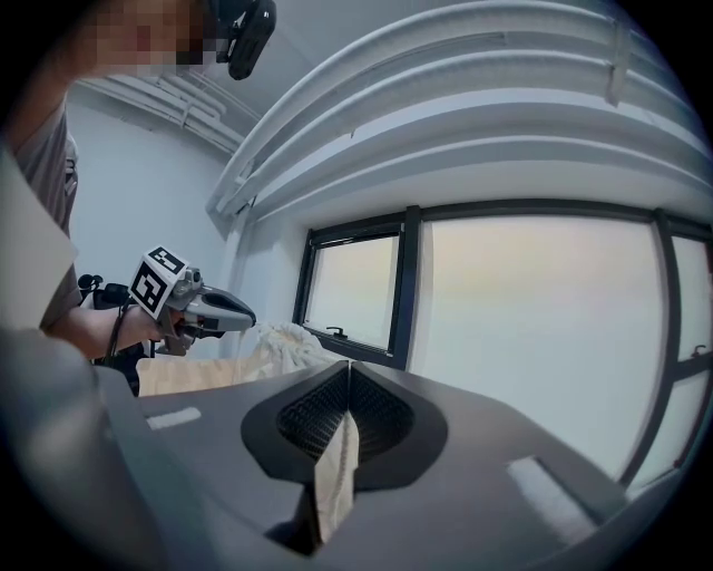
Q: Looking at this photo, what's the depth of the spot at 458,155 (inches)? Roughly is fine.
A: 22
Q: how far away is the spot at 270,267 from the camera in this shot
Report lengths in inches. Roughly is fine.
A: 49
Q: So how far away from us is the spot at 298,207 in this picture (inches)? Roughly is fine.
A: 46
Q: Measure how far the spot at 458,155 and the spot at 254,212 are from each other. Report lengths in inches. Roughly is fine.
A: 73
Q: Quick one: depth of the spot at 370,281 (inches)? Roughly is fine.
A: 42
